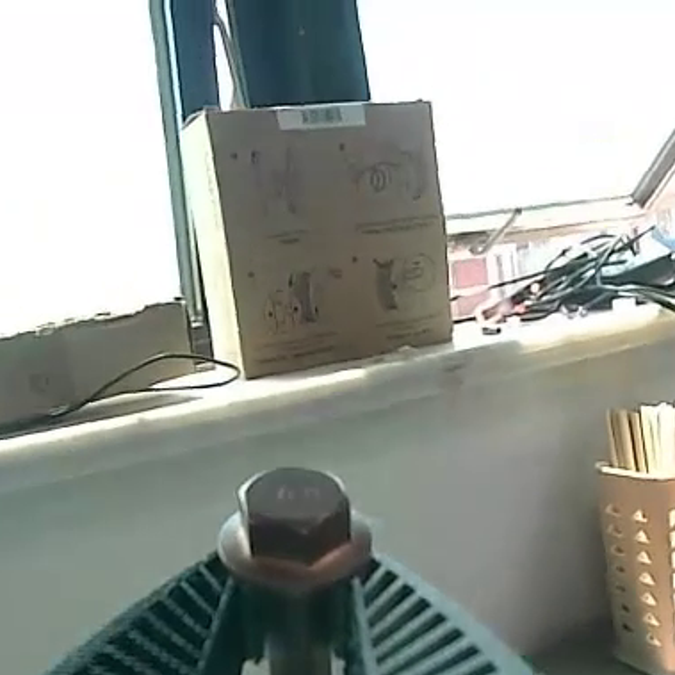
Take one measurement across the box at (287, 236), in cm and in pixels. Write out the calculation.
Real size ≈ 19.5 cm
Edges: (198, 247), (442, 219)
Size in the image = sqrt((442 - 198)^2 + (247 - 219)^2) = 246 px
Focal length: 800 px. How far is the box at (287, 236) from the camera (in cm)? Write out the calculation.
Distance from the camera = focal length * real size / size in the image = 800 * 19.5 / 246 = 63.4 cm
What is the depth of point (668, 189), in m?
1.48
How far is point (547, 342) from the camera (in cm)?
62.0
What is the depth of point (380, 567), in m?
0.11
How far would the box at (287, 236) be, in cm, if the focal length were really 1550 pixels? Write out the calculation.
Distance from the camera = focal length * real size / size in the image = 1550 * 19.5 / 246 = 122.9 cm
